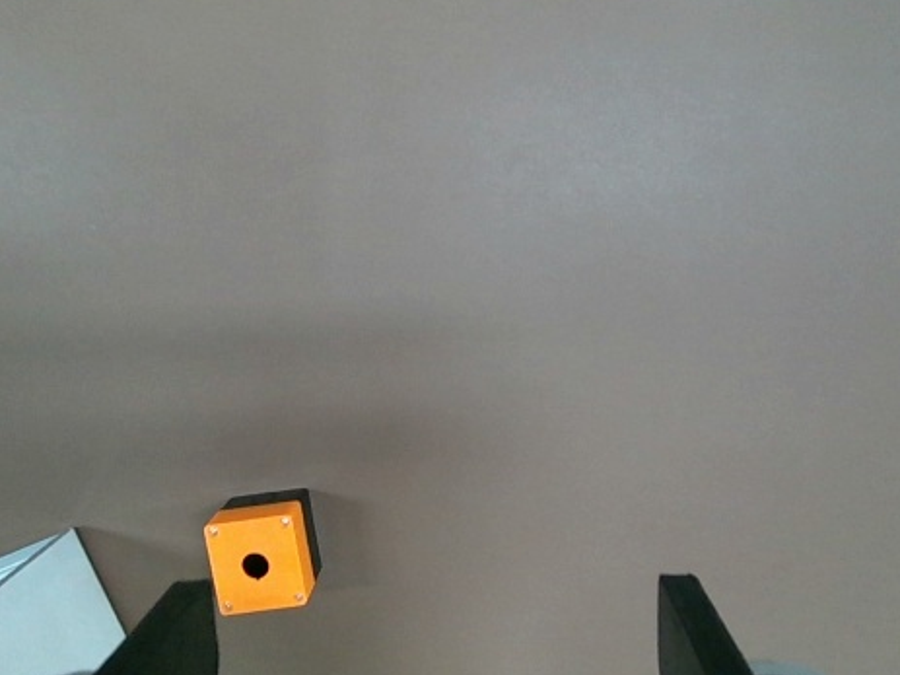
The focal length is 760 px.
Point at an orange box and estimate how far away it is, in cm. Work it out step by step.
Location: (259, 537)
Edge pixels: (210, 561), (318, 543)
Apparent span = √((318 - 210)² + (561 - 543)²) = 109 px
Actual span ≈ 8.8 cm
Distance = focal length × actual span / apparent span = 760 × 8.8 / 109 = 61.4 cm
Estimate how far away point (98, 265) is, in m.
0.638
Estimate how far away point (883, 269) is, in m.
0.641
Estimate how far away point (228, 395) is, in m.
0.653
